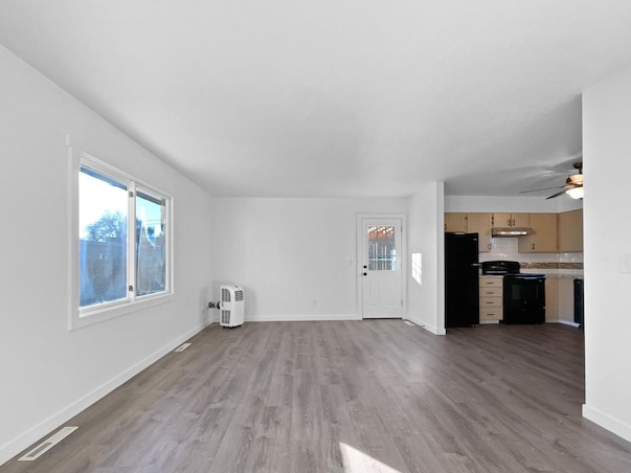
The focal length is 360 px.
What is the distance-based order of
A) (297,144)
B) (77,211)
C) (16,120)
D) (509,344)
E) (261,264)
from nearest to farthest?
(16,120) < (77,211) < (297,144) < (509,344) < (261,264)

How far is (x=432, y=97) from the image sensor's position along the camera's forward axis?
2.70 meters

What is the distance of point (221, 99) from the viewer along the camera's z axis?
2720mm

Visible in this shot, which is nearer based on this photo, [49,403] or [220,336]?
[49,403]

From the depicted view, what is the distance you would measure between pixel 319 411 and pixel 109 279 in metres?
2.29

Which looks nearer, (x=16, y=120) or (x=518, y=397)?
(x=16, y=120)

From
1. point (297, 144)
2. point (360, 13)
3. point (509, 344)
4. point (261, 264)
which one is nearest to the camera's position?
point (360, 13)

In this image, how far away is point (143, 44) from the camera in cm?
202

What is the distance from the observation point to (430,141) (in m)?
3.73

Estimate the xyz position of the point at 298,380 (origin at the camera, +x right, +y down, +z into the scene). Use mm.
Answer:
(-164, 1417, 3500)

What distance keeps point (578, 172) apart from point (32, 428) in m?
6.35

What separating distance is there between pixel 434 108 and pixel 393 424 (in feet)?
8.05

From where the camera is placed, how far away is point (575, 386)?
3316 millimetres

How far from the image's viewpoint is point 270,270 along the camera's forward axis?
277 inches

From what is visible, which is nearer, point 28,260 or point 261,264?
point 28,260

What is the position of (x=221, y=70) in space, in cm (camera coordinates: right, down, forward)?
(-61, -107, 230)

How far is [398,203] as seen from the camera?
23.7 feet

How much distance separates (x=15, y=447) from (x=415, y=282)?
587 centimetres

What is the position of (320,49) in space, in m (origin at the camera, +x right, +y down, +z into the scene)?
(0.03, -1.08, 2.07)

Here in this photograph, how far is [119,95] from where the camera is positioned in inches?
105

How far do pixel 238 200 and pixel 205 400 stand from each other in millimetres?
4622

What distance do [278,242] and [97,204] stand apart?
406cm

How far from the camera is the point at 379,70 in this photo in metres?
2.30
